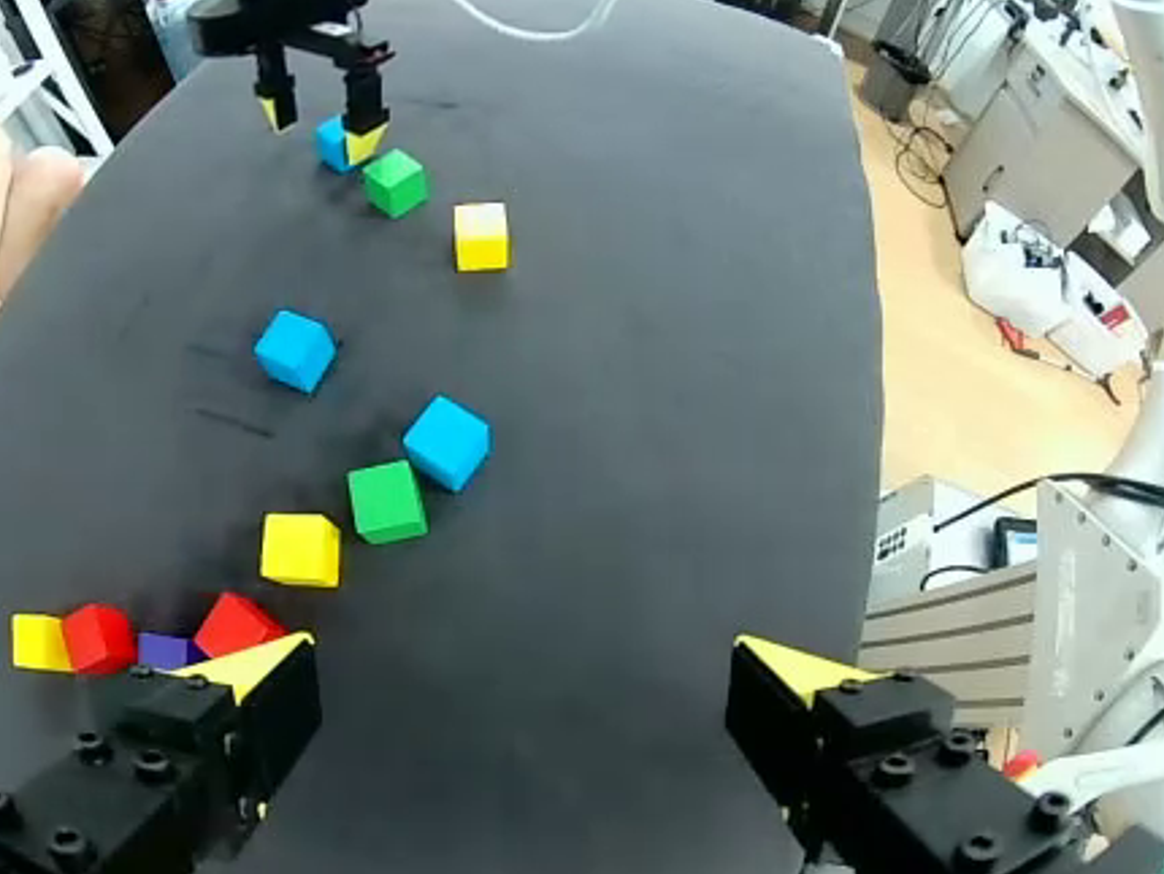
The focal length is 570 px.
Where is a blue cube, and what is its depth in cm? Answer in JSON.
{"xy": [450, 439], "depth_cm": 26.7}
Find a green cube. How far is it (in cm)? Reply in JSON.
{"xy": [383, 491], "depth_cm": 25.7}
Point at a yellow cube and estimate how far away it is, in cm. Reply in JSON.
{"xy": [299, 545], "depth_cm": 24.5}
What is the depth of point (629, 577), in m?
0.275
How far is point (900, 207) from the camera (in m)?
1.459
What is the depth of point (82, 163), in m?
1.199
